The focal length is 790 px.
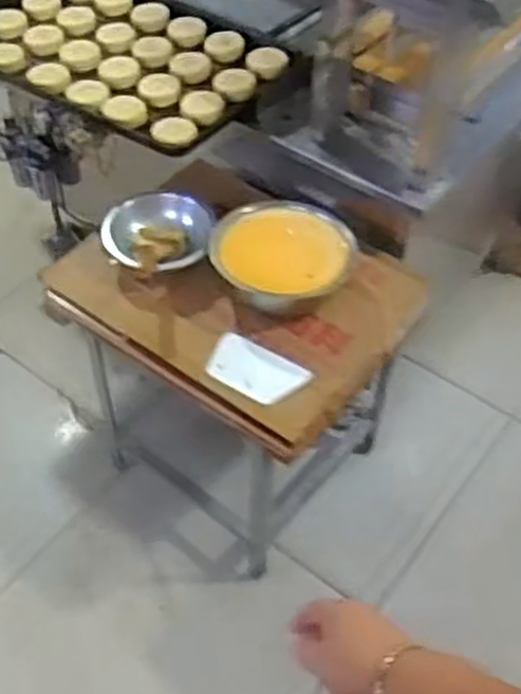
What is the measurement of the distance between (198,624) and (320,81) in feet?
3.284

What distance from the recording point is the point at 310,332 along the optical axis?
1.268m

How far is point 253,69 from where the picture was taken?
1.457 m

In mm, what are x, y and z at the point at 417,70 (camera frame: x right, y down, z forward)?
(278, -488, 1414)

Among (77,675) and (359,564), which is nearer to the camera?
(77,675)

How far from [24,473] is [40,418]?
13.4 centimetres

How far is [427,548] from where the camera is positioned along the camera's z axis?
164.0 centimetres

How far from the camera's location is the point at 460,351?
2.136 m

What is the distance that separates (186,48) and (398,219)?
55.1 centimetres

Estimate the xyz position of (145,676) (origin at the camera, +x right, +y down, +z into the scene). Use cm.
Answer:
(-20.8, 59.5, 139.7)

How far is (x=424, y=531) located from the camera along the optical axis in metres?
1.647

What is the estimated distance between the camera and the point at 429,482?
5.521 feet

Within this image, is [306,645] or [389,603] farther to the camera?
[389,603]

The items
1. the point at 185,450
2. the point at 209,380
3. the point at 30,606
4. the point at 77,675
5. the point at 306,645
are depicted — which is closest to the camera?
the point at 306,645

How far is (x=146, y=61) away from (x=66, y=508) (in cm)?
94.1

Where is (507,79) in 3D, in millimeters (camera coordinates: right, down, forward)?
(500, -538, 1617)

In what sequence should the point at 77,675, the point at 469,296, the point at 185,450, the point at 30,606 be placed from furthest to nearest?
the point at 469,296 > the point at 185,450 > the point at 30,606 > the point at 77,675

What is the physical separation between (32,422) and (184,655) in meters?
0.665

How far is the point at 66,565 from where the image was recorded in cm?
163.7

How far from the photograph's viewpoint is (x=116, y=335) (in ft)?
4.169

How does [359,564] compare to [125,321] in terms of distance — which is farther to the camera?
[359,564]

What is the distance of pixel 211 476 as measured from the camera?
1.692 m

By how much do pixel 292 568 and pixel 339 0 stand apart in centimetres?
101.4
